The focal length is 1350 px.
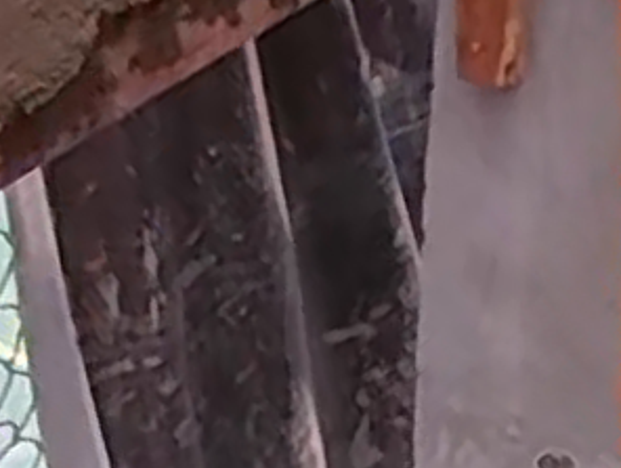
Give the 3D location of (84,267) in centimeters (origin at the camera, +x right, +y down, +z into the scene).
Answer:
(-21.5, 3.4, 132.4)

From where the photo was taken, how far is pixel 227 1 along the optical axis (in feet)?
2.354

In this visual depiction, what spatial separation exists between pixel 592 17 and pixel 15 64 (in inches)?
26.98

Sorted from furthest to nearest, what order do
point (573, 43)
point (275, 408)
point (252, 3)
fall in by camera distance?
point (275, 408)
point (573, 43)
point (252, 3)

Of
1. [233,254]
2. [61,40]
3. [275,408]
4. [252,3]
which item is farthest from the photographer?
[275,408]

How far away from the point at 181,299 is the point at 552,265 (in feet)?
1.251

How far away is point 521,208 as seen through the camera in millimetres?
1202

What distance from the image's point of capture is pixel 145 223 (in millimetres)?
1323

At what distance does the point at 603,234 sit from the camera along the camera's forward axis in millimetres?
1229

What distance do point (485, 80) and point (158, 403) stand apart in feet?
1.667

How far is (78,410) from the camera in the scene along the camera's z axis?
145.7 centimetres

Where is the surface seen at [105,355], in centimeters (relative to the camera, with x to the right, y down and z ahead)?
(-20.9, 12.5, 140.1)

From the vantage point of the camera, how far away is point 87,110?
25.68 inches

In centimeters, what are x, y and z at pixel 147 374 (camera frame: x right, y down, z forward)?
(-16.5, 14.4, 138.7)

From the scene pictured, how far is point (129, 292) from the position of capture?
1361 mm

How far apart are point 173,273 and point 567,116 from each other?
1.414ft

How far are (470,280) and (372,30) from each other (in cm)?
35.0

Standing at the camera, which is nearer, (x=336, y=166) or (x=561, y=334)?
(x=561, y=334)

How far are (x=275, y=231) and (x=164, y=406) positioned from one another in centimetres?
21.7

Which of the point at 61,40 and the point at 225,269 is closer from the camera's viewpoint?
the point at 61,40

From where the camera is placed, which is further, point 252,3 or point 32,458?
point 32,458

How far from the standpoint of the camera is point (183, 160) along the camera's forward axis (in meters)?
1.322

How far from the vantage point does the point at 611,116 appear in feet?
3.894
